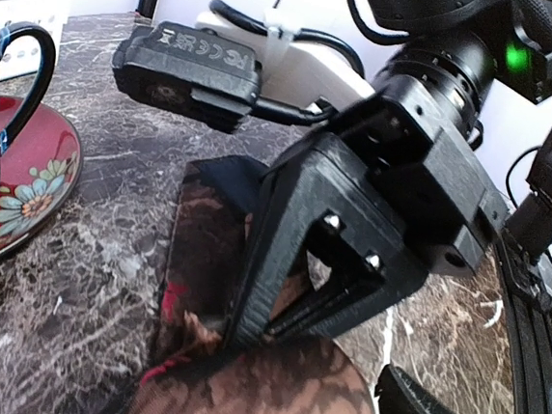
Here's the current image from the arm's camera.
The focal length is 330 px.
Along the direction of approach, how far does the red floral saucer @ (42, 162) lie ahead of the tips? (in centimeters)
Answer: 9.5
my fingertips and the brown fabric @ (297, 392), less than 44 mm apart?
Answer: yes
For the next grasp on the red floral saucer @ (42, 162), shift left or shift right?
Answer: left
